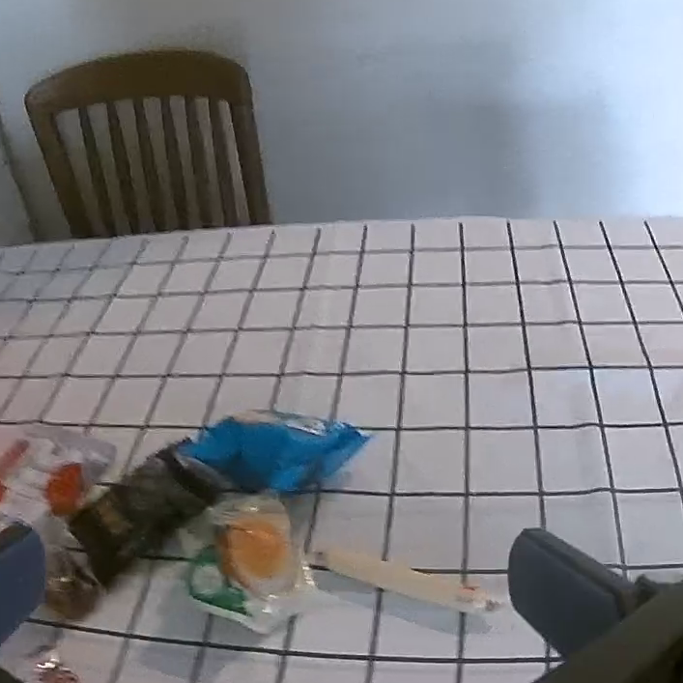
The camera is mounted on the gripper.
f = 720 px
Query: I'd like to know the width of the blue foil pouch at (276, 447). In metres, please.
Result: Roughly 0.04 meters
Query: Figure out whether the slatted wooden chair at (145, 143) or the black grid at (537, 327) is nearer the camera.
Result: The black grid
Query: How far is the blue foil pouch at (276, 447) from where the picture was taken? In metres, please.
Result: Roughly 0.34 meters
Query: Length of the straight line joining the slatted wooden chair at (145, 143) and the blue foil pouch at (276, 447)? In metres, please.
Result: Roughly 0.97 meters
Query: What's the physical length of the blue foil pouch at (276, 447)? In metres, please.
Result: Roughly 0.09 meters
